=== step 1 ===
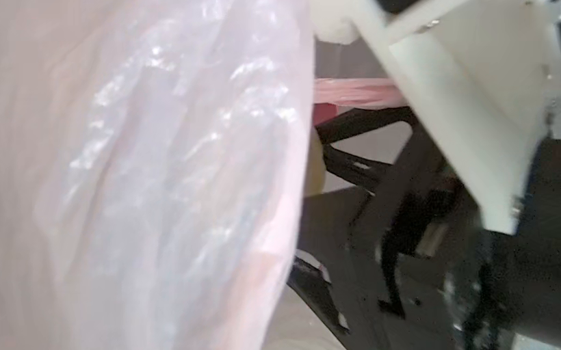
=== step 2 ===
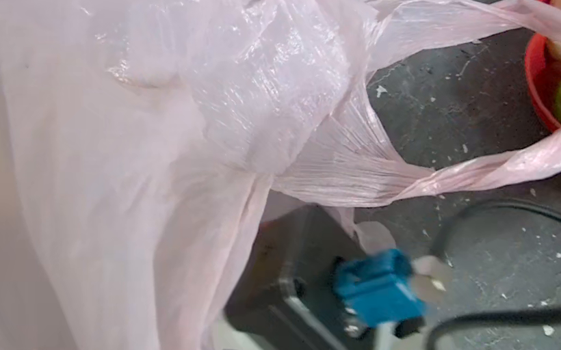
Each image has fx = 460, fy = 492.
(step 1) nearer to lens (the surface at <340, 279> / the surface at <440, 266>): The surface at <440, 266>
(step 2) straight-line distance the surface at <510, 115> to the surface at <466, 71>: 5 centimetres
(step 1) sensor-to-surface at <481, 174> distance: 13 centimetres
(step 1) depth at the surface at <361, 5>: 12 centimetres
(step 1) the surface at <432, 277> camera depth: 12 centimetres
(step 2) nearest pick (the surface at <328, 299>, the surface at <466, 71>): The surface at <328, 299>
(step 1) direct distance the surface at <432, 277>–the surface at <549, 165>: 5 centimetres
